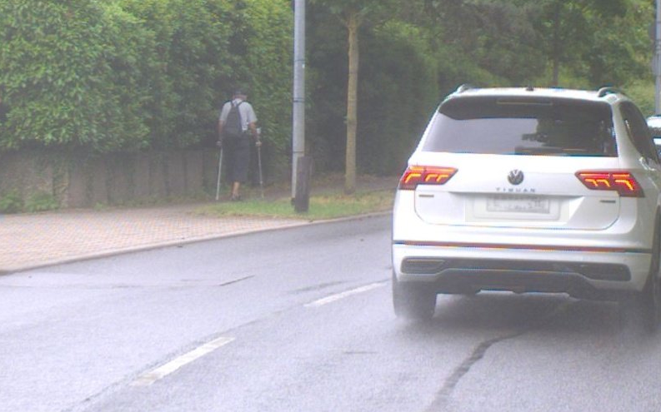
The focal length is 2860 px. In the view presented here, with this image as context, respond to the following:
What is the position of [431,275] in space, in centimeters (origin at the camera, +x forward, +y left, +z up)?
(1860, -65, -45)

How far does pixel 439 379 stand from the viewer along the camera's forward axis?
1570cm

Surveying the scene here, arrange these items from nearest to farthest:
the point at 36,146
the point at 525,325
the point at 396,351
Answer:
the point at 396,351 → the point at 525,325 → the point at 36,146

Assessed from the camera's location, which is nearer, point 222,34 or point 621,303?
point 621,303

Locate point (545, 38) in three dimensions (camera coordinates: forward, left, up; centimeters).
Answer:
(5585, -421, 326)

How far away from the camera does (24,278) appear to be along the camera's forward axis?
24084 millimetres

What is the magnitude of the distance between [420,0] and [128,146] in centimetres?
1064

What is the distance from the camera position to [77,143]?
37372 mm

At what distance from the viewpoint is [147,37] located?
3827cm

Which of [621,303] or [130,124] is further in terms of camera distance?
[130,124]

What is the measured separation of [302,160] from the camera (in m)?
47.0

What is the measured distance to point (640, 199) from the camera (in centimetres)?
1858

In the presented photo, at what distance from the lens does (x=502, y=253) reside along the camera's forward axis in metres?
18.5

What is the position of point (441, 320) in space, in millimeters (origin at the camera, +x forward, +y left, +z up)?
(18527, -719, -735)

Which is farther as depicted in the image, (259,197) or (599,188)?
(259,197)

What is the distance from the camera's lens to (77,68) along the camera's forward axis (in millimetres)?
37081

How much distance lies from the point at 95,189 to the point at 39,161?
837 millimetres

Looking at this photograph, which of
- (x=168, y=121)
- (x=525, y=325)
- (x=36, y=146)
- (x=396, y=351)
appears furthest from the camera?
(x=168, y=121)

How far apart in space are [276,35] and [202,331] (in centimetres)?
2627

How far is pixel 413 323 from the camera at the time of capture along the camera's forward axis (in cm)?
1869

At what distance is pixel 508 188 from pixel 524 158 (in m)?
0.22

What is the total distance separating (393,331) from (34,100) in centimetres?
1943

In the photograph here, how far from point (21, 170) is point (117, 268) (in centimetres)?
1232
